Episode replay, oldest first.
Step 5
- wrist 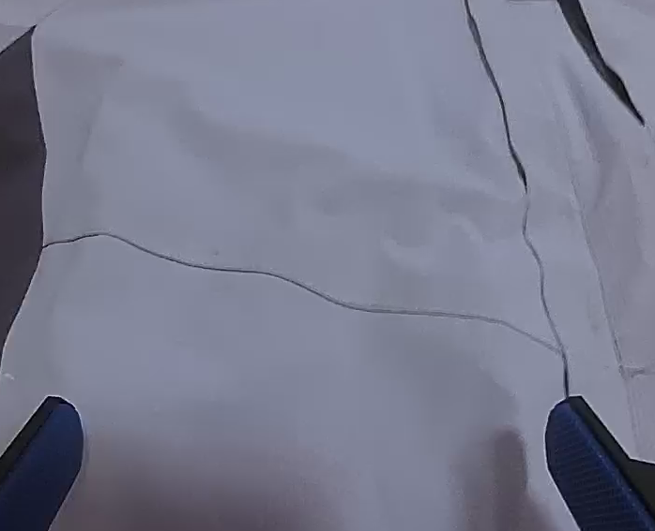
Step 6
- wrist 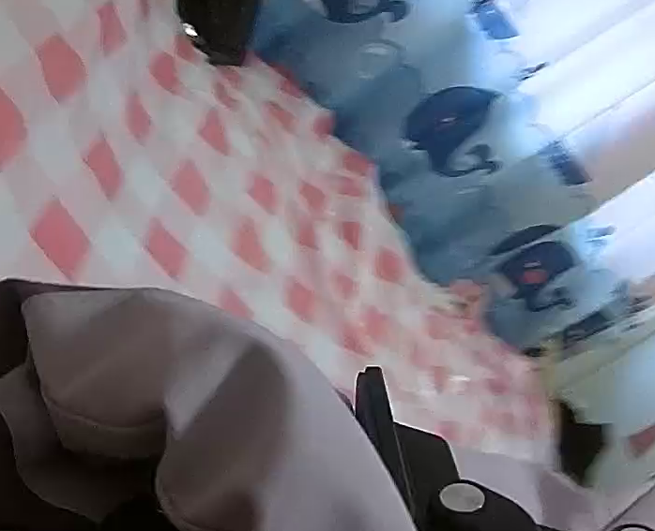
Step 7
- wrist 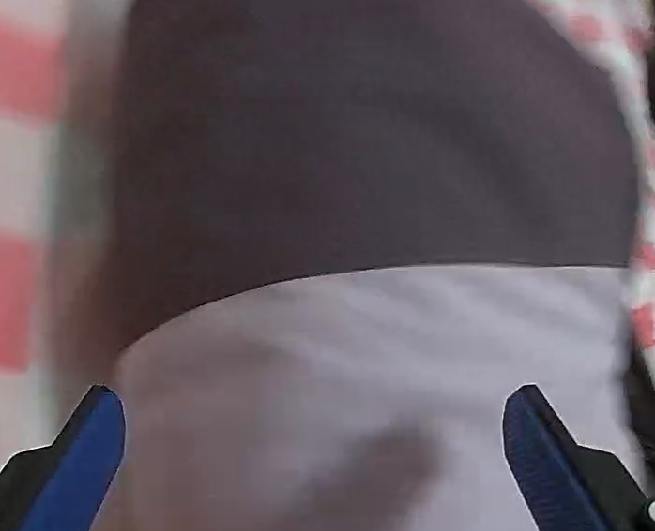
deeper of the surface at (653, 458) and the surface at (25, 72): the surface at (653, 458)
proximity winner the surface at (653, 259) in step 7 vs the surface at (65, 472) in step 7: the surface at (65, 472) in step 7
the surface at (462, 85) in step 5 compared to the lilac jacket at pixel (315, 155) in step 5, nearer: the lilac jacket at pixel (315, 155) in step 5
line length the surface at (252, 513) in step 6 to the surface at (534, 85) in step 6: 1228 millimeters
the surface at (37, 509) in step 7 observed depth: 70 millimeters
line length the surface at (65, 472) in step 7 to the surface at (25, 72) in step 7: 180 millimeters
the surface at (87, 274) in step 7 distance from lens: 192 millimeters
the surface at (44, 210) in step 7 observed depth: 188 millimeters
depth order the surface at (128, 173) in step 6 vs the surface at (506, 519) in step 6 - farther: the surface at (128, 173) in step 6
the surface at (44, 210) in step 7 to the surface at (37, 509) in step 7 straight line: 143 millimeters
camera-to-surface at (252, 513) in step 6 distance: 66 millimeters
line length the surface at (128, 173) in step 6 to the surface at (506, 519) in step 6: 546 millimeters
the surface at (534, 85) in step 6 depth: 1134 millimeters
